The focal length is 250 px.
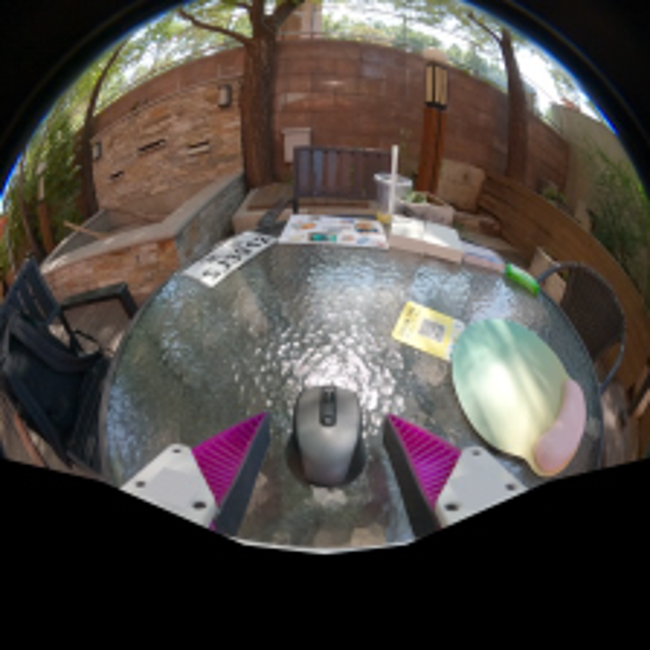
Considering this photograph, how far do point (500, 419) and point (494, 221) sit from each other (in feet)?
11.277

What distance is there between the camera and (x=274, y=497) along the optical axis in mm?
163

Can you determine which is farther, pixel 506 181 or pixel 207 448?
pixel 506 181

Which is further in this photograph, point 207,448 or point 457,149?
point 457,149

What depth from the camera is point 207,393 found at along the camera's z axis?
0.754 ft

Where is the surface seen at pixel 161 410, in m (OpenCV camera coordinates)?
(-0.168, 0.088, 0.208)

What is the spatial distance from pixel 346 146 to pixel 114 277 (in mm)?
2930

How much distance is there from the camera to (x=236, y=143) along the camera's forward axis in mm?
2288

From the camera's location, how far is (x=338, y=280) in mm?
376

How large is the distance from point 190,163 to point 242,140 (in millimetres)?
743

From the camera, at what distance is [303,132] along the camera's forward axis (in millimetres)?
2327

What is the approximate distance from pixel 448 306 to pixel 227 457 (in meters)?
0.342

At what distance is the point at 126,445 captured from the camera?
0.170 metres

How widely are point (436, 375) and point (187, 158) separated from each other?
3.468 meters

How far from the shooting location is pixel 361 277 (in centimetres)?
38.4

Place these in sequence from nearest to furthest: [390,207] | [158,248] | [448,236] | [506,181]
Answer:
[448,236] < [390,207] < [158,248] < [506,181]

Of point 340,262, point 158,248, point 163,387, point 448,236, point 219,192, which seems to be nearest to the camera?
point 163,387

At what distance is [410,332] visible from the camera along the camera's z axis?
30.1cm

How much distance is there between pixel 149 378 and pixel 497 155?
446.4 centimetres

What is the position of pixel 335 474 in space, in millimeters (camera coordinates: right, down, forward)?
(7, 110, 162)

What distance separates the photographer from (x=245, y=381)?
9.58 inches

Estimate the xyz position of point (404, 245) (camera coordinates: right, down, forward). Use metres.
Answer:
(0.151, -0.151, 0.453)

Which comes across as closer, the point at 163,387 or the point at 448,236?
the point at 163,387
